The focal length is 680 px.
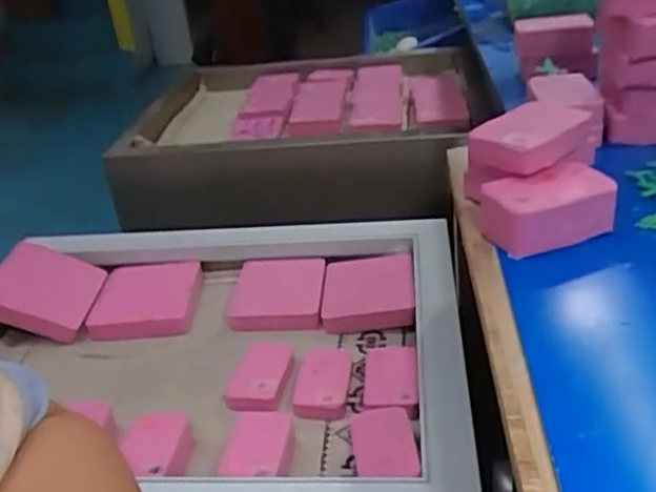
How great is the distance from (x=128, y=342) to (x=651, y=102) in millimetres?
514

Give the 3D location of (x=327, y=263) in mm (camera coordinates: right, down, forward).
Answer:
(-1, 19, 744)

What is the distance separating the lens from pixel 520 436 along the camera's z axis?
28.3cm

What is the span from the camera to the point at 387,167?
83.6 cm

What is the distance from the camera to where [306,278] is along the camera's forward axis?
2.384 feet

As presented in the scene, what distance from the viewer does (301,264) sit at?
0.745 metres

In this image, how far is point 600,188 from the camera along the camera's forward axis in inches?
15.40

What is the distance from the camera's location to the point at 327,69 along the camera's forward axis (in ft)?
3.693

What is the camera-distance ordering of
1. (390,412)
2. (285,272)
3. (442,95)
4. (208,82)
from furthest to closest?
(208,82), (442,95), (285,272), (390,412)

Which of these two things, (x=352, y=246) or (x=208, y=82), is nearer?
(x=352, y=246)

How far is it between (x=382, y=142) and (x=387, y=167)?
1.33 inches

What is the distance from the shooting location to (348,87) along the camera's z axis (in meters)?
1.113

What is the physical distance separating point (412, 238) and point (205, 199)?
0.268m

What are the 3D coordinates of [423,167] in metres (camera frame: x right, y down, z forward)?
(0.113, -0.093, 0.815)

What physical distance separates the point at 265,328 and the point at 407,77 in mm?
577

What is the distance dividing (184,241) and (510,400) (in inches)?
21.87

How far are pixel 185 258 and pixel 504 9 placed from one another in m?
0.505

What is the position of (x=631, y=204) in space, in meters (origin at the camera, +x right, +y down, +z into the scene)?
(0.192, -0.026, 0.432)

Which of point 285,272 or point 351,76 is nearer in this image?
point 285,272

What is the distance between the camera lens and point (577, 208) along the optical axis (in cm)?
39.1

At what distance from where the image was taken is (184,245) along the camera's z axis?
78.8 centimetres

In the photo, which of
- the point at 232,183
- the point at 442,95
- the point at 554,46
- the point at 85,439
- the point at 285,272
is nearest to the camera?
the point at 85,439

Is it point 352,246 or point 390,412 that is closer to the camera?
point 390,412
